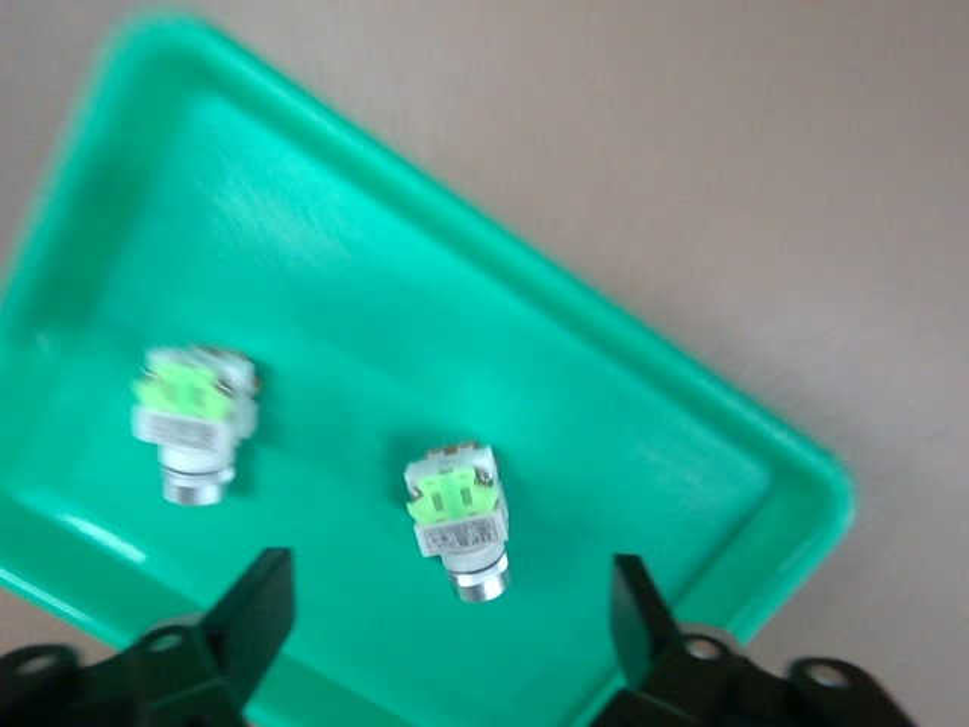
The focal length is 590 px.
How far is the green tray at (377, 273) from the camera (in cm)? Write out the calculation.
Real size ~ 30.8 cm
Opposite edges: (23, 249), (612, 654)
Size in the image = sqrt((612 - 23)**2 + (654 - 249)**2) = 715 px
Depth = focal length * real size / size in the image = 590 * 30.8 / 715 = 25.4 cm
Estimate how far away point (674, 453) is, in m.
0.260
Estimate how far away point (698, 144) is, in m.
0.229
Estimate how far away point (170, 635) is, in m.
0.109
